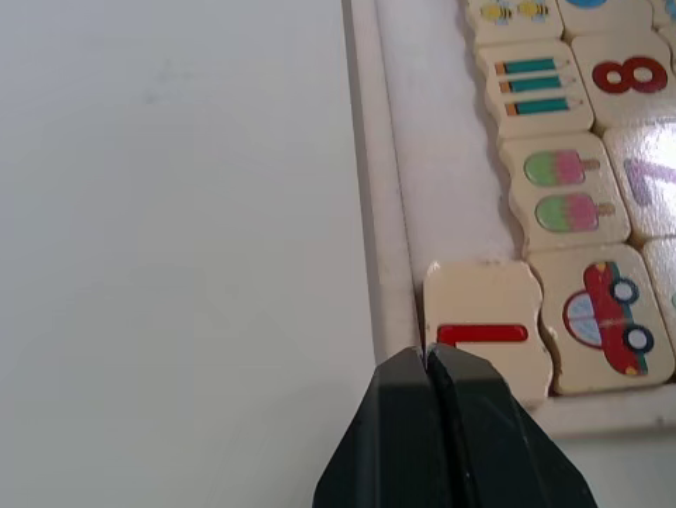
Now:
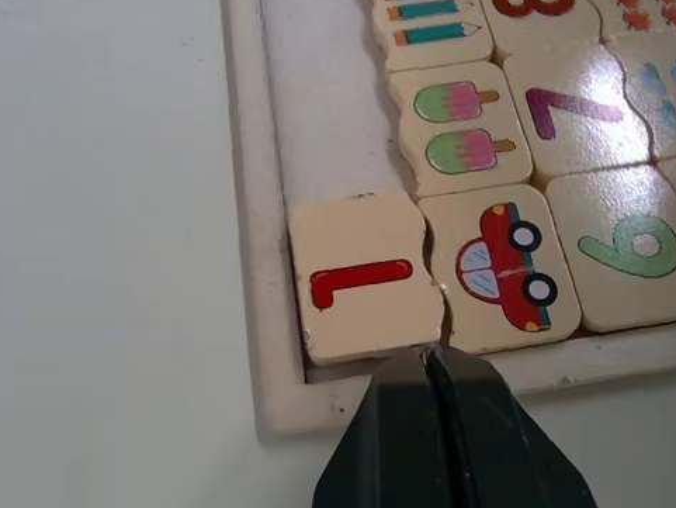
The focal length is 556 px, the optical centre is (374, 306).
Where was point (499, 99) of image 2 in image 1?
[600, 167]
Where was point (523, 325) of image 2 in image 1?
[623, 370]
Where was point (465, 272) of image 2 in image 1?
[571, 320]
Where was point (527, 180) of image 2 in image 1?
[626, 241]
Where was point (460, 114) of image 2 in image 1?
[565, 179]
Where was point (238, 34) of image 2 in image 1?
[366, 100]
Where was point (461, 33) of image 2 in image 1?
[565, 106]
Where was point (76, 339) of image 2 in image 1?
[230, 360]
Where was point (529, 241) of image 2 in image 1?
[628, 295]
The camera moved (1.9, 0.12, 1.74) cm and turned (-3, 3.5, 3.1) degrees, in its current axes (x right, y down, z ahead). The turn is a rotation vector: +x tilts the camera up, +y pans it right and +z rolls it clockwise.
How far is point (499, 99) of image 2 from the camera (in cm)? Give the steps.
Match in image 1: (600, 167)
Lens distortion: small
With the camera's turn undone = (600, 167) rotated by (3, -3.5, -3.1) degrees = (556, 128)
Shift in x = 556 - 499 = 57 px
Pixels from centre = 556 - 374 = 182 px
Depth = (focal length * move right - pixels from centre * move ahead) / shift = (556 * 1.9 - 182 * 1.74) / 57 = (1056.4 - 316.68) / 57 = 739.72 / 57 = 13.0 cm
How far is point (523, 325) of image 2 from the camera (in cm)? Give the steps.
Match in image 1: (623, 370)
Lens distortion: small
With the camera's turn undone = (623, 370) rotated by (3, -3.5, -3.1) degrees = (585, 327)
Shift in x = 585 - 523 = 62 px
Pixels from centre = 585 - 374 = 211 px
Depth = (focal length * move right - pixels from centre * move ahead) / shift = (556 * 1.9 - 211 * 1.74) / 62 = (1056.4 - 367.14) / 62 = 689.26 / 62 = 11.1 cm
